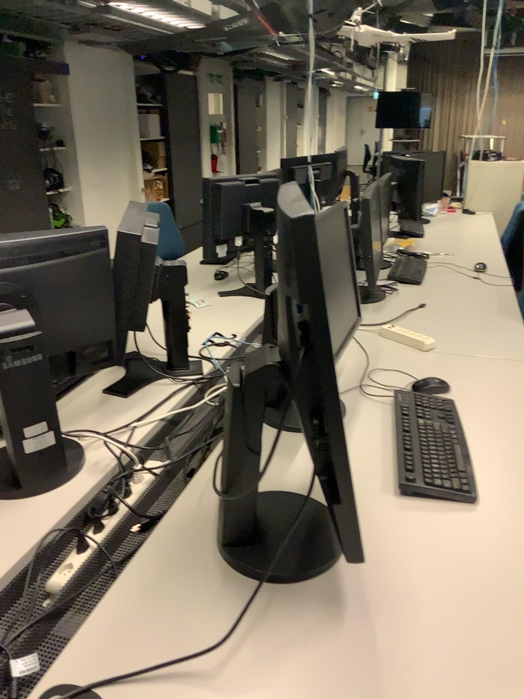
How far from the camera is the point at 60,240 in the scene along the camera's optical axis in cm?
130

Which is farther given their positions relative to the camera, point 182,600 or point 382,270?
point 382,270

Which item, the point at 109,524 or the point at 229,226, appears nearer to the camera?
the point at 109,524

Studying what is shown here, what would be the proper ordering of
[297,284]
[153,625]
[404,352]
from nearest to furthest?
[297,284] < [153,625] < [404,352]

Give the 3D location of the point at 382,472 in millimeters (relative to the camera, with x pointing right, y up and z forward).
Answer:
(275, -296, 1315)

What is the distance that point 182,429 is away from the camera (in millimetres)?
1574

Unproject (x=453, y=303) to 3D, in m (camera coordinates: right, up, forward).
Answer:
(0.83, 0.17, 2.49)

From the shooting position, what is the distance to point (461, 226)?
4.07 m

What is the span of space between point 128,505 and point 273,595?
1.43ft

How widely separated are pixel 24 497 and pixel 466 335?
158cm

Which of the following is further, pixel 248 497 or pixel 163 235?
pixel 163 235

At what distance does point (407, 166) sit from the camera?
383 cm

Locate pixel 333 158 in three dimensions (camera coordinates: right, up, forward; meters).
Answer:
(0.47, 1.20, 3.79)

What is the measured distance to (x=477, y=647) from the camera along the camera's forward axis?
87 cm

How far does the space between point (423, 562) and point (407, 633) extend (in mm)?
168

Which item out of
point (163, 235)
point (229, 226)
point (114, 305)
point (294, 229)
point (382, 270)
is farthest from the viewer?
point (382, 270)

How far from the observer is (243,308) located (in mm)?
2438

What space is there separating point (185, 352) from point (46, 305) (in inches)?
24.4

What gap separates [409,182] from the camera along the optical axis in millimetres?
3924

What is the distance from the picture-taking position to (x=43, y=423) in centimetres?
129

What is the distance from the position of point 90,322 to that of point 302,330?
2.38ft

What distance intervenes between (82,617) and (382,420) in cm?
87

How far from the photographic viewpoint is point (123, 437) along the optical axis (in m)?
1.44
